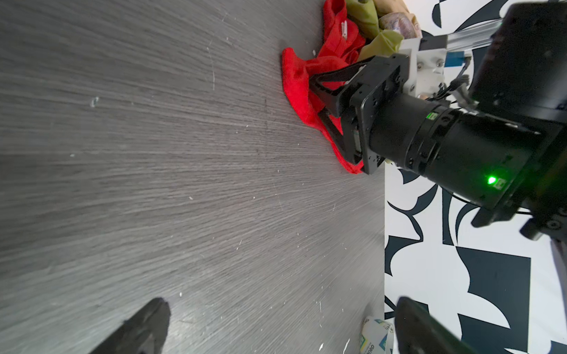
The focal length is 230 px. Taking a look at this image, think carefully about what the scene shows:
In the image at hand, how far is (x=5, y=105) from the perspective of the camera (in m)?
0.10

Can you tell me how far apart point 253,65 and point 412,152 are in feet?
0.51

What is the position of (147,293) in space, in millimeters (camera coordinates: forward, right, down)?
(141, -85, 68)

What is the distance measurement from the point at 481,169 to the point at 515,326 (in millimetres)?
664

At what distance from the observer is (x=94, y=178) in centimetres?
12.0

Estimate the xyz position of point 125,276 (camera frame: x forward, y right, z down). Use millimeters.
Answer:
(132, -92, 54)

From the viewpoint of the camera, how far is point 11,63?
0.315ft

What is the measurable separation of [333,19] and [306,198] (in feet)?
0.75

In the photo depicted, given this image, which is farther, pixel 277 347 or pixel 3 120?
pixel 277 347

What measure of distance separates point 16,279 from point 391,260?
2.576 ft

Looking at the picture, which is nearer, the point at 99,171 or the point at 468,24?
the point at 99,171

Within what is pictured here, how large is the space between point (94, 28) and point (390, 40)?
0.32m

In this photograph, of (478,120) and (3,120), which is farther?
(478,120)

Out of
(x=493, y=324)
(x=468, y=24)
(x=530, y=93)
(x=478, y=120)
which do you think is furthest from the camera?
(x=493, y=324)

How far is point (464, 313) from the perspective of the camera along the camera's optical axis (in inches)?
24.34

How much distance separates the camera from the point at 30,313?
0.10 m

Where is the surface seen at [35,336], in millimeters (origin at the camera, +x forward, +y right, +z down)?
(102, -113, 68)

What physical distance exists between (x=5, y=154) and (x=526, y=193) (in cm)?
28.4

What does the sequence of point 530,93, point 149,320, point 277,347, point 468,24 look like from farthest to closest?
1. point 468,24
2. point 277,347
3. point 530,93
4. point 149,320

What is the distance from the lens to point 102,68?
12.3 centimetres

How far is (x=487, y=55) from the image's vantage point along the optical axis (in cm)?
15.1

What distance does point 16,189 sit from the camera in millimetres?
97

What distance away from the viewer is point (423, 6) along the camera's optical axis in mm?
480
